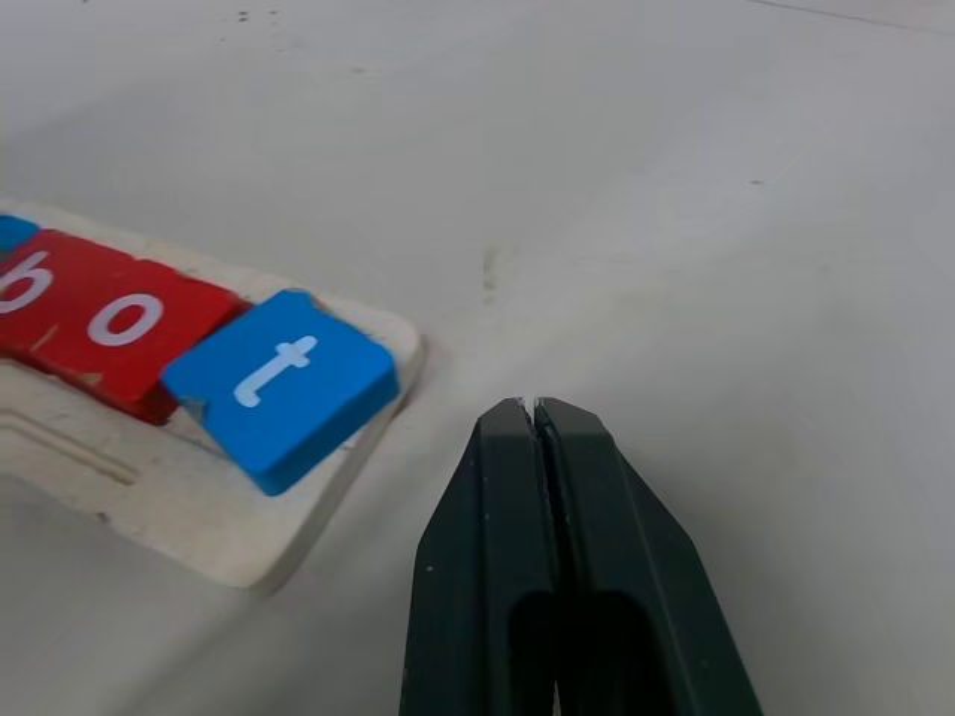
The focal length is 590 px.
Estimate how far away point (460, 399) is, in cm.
10.8
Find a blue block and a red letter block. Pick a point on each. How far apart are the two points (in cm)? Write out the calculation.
Blue block: pixel (287, 381), depth ≈ 10.2 cm
Red letter block: pixel (94, 316), depth ≈ 11.7 cm
Difference across the image ≈ 4.6 cm
Depth difference = 11.7 - 10.2 = 1.5 cm
Distance = √(difference across the image² + depth difference²) = √(4.6² + 1.5²) = 4.8 cm
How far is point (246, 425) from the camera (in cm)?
9.6
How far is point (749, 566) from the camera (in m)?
0.09
